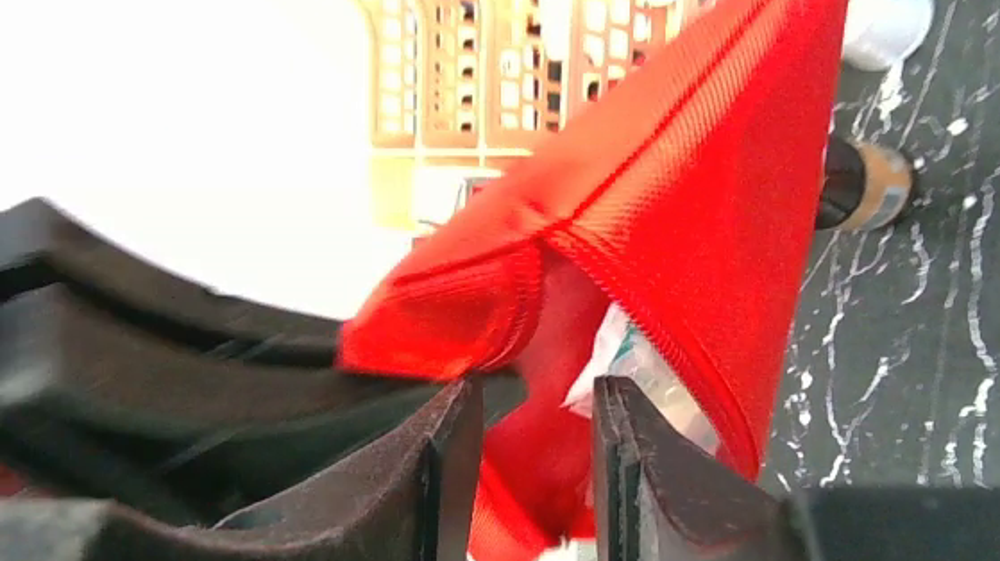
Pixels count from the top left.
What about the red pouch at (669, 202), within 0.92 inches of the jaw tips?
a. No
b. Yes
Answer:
a
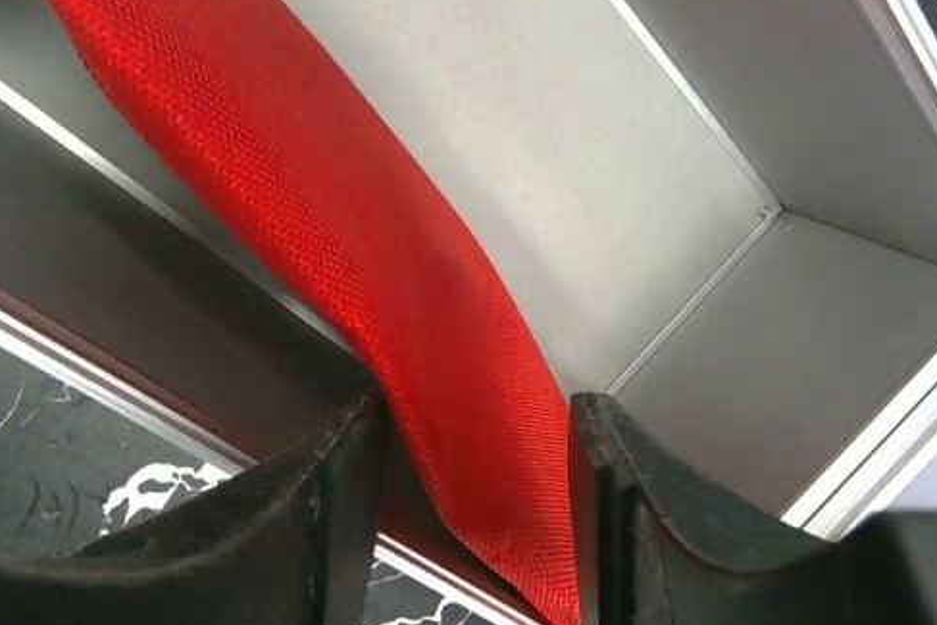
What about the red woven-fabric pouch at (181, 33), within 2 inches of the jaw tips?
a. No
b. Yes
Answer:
a
